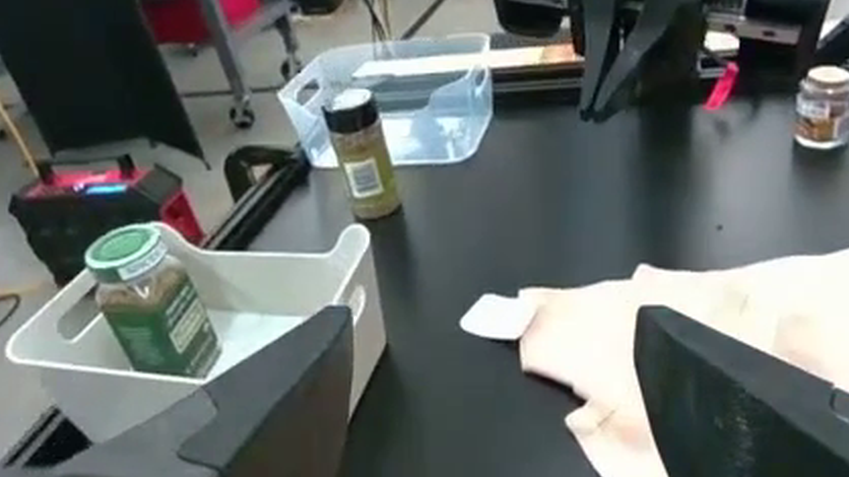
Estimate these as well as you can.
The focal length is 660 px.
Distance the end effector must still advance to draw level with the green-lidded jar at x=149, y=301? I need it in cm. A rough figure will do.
25

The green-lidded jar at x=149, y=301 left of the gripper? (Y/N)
Y

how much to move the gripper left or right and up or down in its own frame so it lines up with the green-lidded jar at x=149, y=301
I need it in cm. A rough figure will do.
left 18 / down 13

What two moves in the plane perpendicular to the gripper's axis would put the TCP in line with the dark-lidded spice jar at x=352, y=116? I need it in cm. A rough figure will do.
left 8 / down 5

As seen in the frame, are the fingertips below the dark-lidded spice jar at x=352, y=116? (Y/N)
Y

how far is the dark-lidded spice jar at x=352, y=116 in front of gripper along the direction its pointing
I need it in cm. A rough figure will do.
42

